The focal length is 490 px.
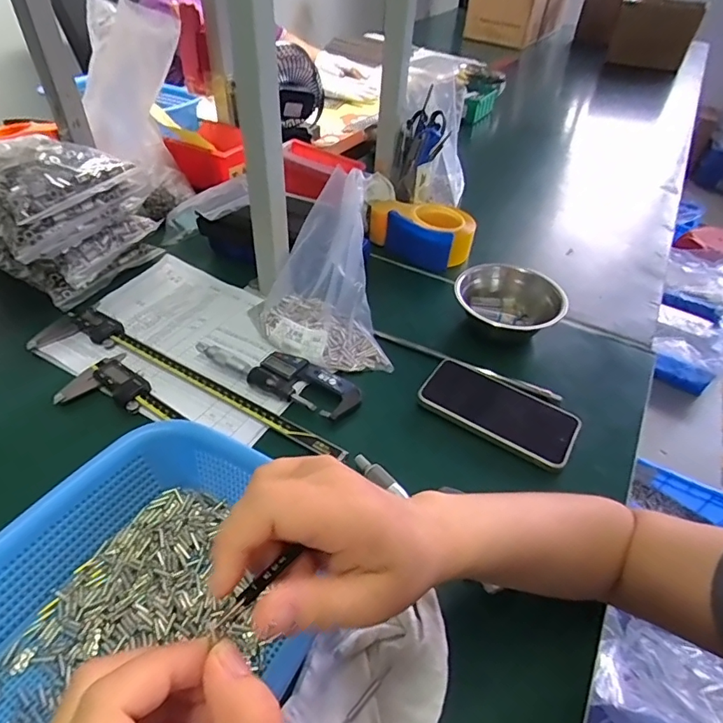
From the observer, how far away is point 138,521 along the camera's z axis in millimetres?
394

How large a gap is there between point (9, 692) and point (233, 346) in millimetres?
340

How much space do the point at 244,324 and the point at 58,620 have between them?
1.110 feet

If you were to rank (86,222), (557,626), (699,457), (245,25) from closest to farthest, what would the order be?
(557,626) → (245,25) → (86,222) → (699,457)

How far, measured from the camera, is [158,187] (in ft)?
2.307

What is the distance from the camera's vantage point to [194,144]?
760mm

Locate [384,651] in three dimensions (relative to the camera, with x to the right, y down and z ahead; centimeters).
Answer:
(1.6, 20.1, 33.7)

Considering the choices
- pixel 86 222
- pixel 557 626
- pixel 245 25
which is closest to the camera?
pixel 557 626

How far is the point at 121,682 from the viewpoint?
15.0 centimetres

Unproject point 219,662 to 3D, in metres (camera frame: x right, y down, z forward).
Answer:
(-0.048, 0.102, 0.165)

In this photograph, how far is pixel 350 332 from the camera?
56.6 centimetres

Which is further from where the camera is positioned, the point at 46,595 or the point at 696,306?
the point at 696,306

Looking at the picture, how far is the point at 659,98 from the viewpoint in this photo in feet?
4.052

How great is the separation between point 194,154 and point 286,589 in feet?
2.445

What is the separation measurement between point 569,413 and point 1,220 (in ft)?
2.121

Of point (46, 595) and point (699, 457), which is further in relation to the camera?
point (699, 457)

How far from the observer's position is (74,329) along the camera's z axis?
0.556 m

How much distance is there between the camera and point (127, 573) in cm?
36.6

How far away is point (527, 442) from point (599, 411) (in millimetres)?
119

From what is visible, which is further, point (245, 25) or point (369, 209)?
point (369, 209)

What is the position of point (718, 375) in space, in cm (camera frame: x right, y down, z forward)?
(105.6, 4.2, 143.9)

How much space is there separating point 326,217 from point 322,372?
0.157 metres

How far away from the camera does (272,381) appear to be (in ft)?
1.629
